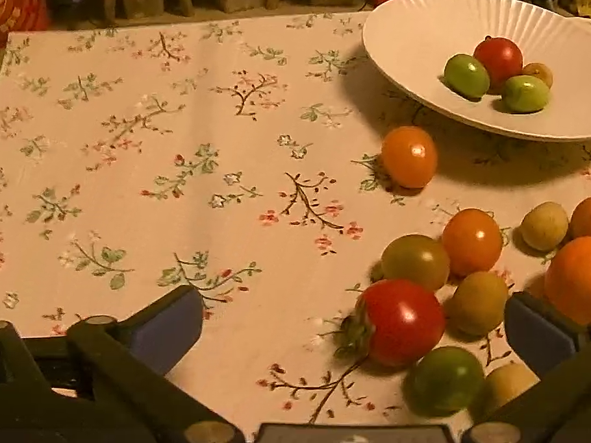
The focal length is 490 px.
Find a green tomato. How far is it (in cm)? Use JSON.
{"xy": [525, 94], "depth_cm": 31.9}
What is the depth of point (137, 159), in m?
0.276
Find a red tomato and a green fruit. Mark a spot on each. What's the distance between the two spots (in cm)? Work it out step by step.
Red tomato: at (395, 325), depth ~ 18.4 cm
Green fruit: at (467, 76), depth ~ 32.9 cm
Gap in the image plane ~ 14.5 cm
Depth gap = 32.9 - 18.4 = 14.5 cm
Straight-line distance = sqrt(gap in the image plane**2 + depth gap**2) = sqrt(14.5**2 + 14.5**2) = 20.5 cm
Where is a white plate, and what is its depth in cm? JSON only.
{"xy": [413, 32], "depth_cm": 36.9}
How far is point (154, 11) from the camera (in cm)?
116.5
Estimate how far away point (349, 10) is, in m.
1.240
